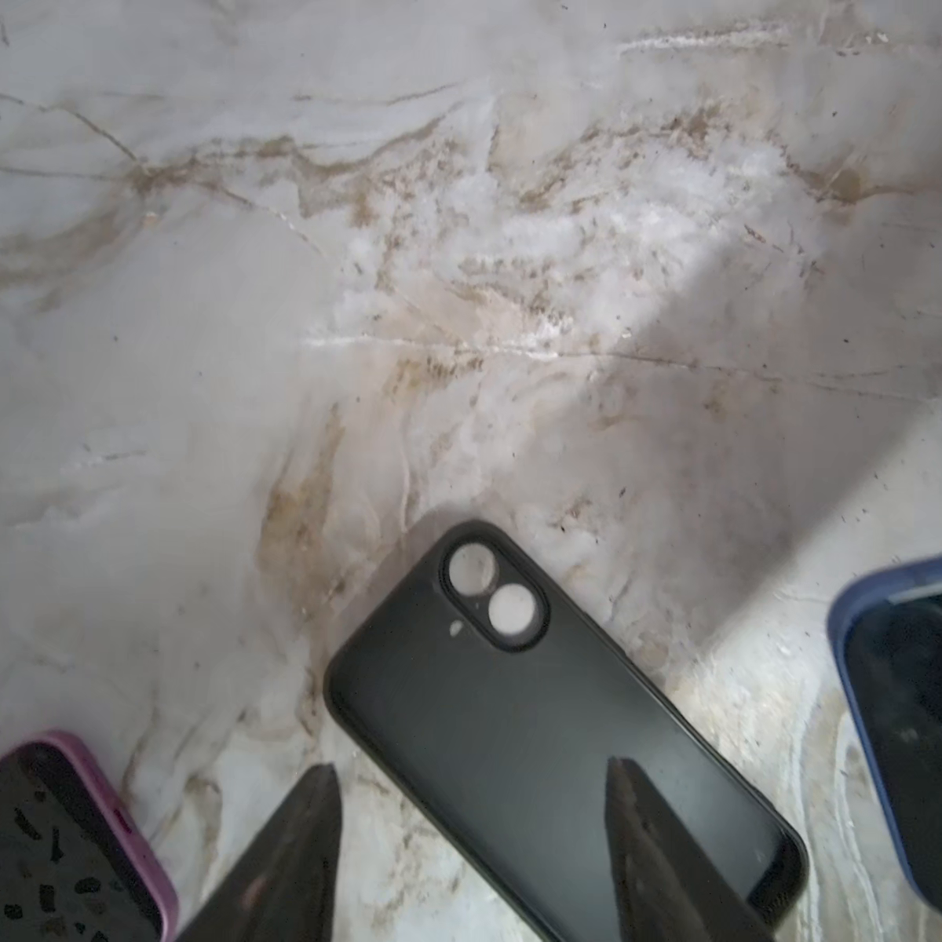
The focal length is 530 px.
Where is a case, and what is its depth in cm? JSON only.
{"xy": [516, 717], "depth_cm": 17.0}
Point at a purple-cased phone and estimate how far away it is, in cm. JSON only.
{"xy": [2, 848], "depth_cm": 15.1}
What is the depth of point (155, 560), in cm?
17.0
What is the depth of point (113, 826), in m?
0.154
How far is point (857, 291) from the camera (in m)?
0.195
